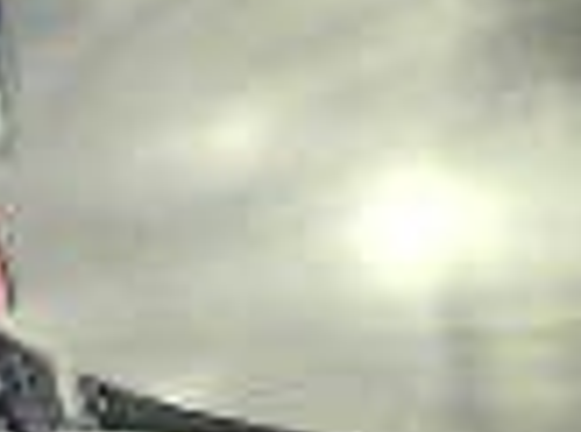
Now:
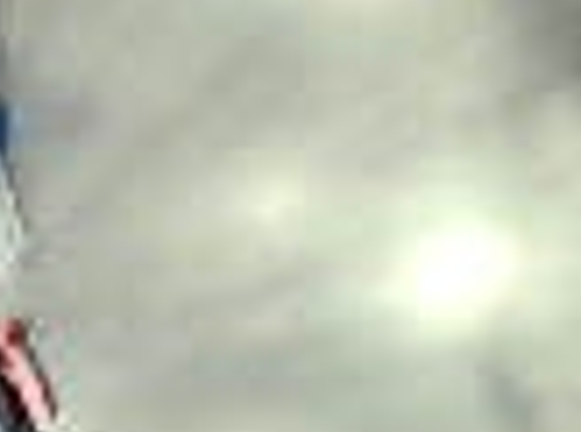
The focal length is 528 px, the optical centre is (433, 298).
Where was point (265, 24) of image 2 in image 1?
out of view
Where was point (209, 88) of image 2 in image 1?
out of view
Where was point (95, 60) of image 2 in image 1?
out of view
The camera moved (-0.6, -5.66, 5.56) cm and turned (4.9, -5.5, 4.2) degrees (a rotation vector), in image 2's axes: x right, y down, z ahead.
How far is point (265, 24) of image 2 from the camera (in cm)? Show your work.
Same point in image 1: out of view, so can't triangulate
Estimated depth ≈ 29.4 cm
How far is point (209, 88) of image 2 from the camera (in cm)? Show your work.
Same point in image 1: out of view, so can't triangulate
Estimated depth ≈ 33.9 cm
